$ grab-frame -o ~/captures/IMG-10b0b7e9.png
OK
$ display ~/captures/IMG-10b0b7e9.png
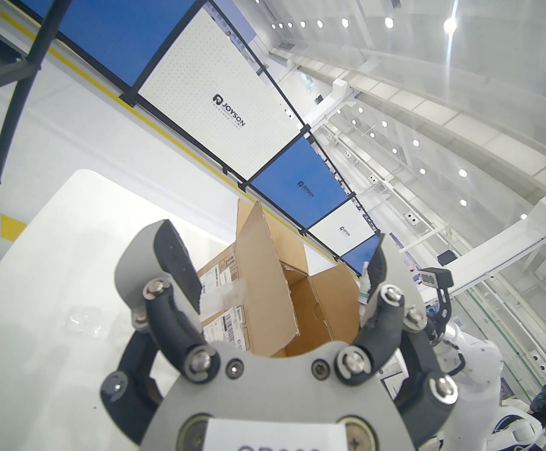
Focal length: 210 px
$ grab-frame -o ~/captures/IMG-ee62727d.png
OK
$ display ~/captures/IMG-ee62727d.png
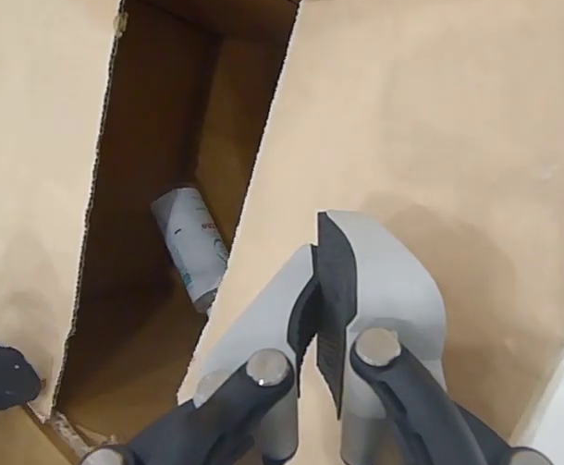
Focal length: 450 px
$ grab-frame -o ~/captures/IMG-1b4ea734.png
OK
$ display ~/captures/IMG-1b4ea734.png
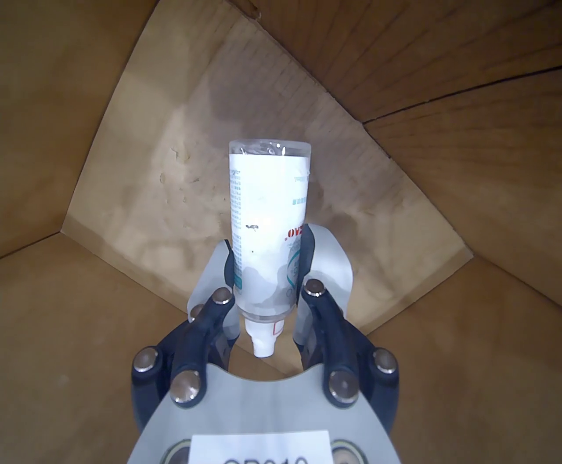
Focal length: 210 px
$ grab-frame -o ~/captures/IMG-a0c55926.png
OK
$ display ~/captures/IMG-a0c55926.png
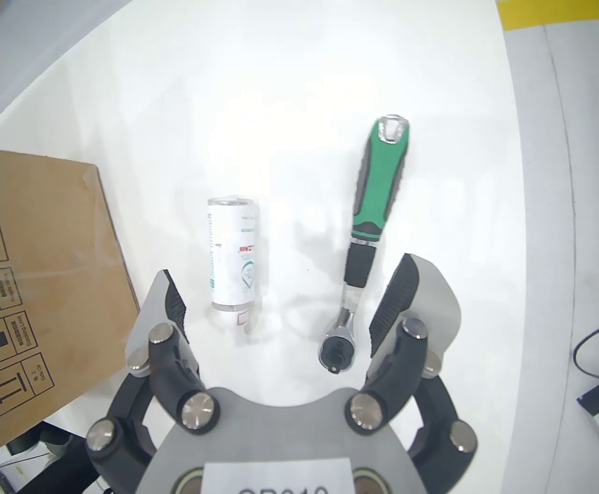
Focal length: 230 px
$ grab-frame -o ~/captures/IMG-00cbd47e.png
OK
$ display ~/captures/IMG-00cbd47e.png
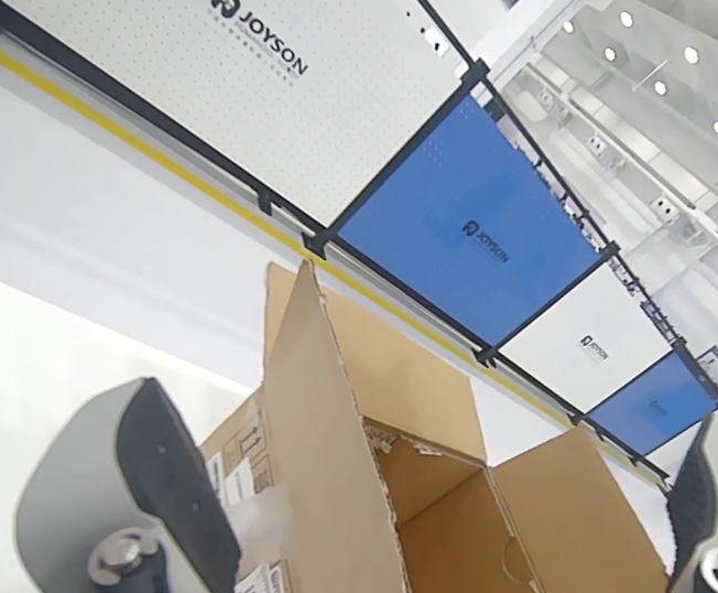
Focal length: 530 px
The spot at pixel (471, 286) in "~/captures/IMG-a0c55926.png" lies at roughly 6.5 inches from the camera.
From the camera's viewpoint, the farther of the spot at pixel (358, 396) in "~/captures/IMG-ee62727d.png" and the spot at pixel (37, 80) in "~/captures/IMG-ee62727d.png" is the spot at pixel (37, 80) in "~/captures/IMG-ee62727d.png".
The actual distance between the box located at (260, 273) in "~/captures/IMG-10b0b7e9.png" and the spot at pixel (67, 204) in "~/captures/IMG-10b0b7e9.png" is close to 15.2 inches.
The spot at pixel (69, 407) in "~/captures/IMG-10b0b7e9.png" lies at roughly 8.6 inches from the camera.
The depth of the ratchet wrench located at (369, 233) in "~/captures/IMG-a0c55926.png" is 6.4 inches.
